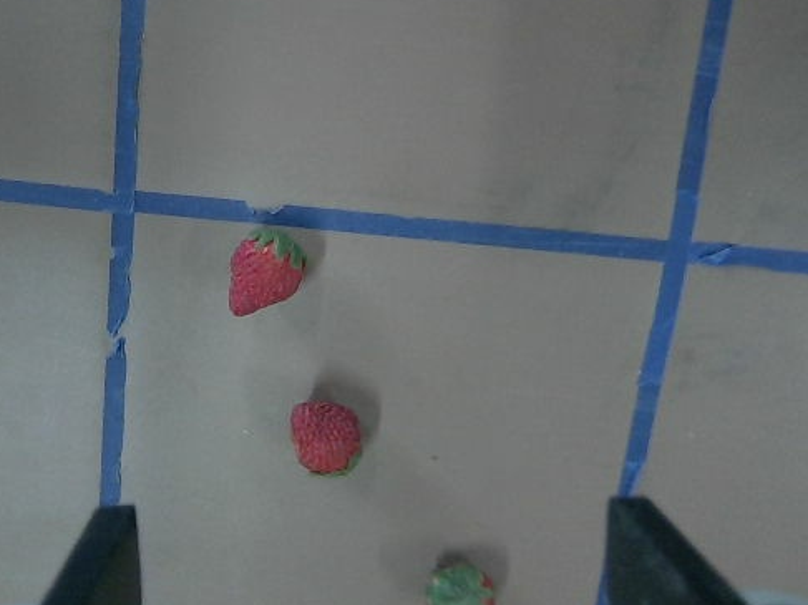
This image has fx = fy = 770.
**Does the end effector need a leftward or rightward shift to align with the strawberry @ [267, 264]?**
left

**Looking down the gripper's axis, how far ahead of the tips is the strawberry @ [267, 264], in cm? Digits only.**
15.8

**which way in the cam pic up or down so the jaws face the strawberry @ [267, 264]**
up

